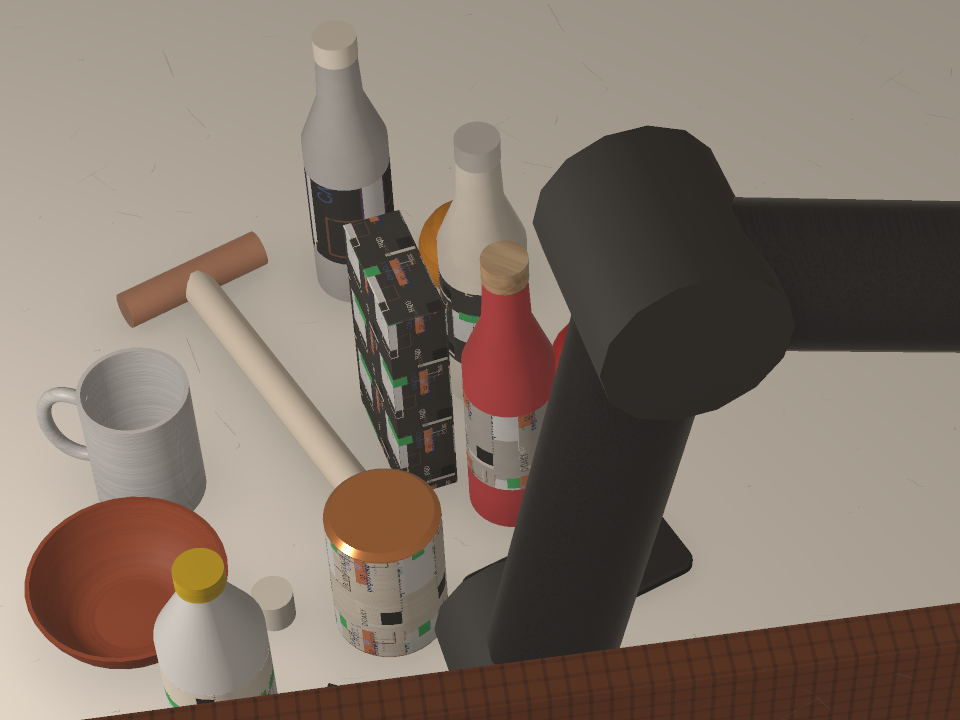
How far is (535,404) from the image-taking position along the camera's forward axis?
5.461 ft

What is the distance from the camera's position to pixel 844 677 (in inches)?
40.72

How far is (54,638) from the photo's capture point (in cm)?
165.0

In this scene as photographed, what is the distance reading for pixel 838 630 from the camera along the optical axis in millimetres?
1035

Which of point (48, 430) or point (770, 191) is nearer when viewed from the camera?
point (48, 430)

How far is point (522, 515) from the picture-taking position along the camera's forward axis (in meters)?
1.401

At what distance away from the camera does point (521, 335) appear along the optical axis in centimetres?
163.1

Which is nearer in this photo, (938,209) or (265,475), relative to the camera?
(938,209)

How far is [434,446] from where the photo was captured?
1742mm

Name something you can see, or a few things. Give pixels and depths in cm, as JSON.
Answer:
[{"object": "box", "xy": [401, 348], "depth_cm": 165.9}, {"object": "can", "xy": [386, 561], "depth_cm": 160.6}]

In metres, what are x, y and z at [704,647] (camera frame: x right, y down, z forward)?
(0.089, 0.113, 1.032)

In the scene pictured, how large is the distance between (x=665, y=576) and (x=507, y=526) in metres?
0.115

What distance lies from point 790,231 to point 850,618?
271mm

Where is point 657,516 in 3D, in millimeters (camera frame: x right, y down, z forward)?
(93, 82, 1375)

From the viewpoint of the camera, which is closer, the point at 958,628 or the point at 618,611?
the point at 958,628

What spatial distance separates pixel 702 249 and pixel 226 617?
1.407ft

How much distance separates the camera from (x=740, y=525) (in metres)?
1.747

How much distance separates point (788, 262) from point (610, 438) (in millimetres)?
133
